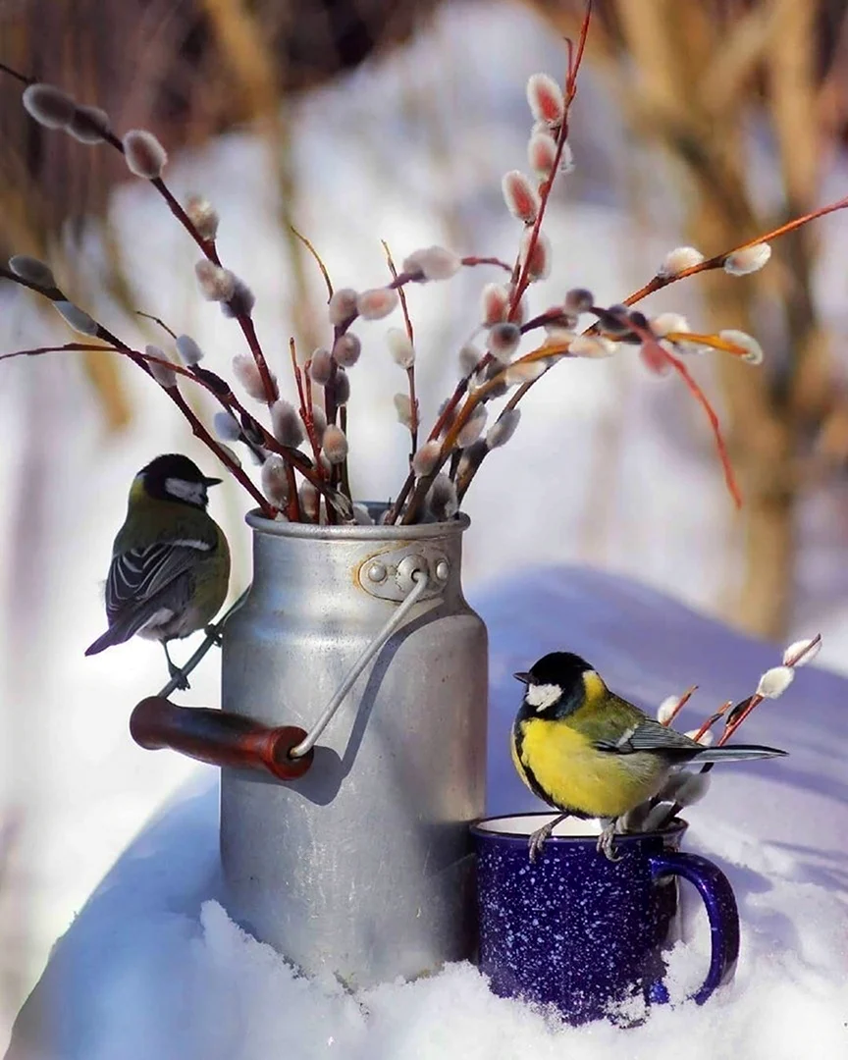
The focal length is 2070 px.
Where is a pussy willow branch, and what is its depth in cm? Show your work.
Location: (517, 276)
Opposite edges: (407, 521), (590, 0)
Size in pixels = √((590 − 407)² + (521 − 0)²) = 552 px
Physical size ≈ 25.4 cm
Depth = focal length × physical size / size in pixels = 2070 × 25.4 / 552 = 95.2 cm
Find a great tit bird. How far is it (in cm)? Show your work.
Location: (597, 747)
Opposite edges: (516, 719), (783, 754)
Size in pixels = √((783 − 516)² + (754 − 719)²) = 269 px
Physical size ≈ 12.6 cm
Depth = focal length × physical size / size in pixels = 2070 × 12.6 / 269 = 97.0 cm
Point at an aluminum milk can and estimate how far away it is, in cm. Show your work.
Location: (373, 756)
Opposite edges: (357, 527), (357, 988)
Size in pixels = 988 − 527 = 461 px
Physical size ≈ 21.4 cm
Depth = focal length × physical size / size in pixels = 2070 × 21.4 / 461 = 96.1 cm
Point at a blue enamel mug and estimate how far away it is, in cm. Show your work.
Location: (591, 915)
Opposite edges: (478, 900), (737, 934)
Size in pixels = √((737 − 478)² + (934 − 900)²) = 261 px
Physical size ≈ 11.9 cm
Depth = focal length × physical size / size in pixels = 2070 × 11.9 / 261 = 94.4 cm
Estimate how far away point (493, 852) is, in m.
0.95
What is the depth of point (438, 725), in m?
0.97
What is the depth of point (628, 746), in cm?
96.4
